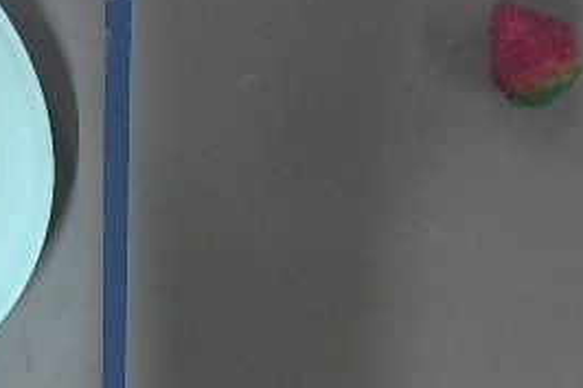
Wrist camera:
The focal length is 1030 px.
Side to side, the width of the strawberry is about 2.9 centimeters.
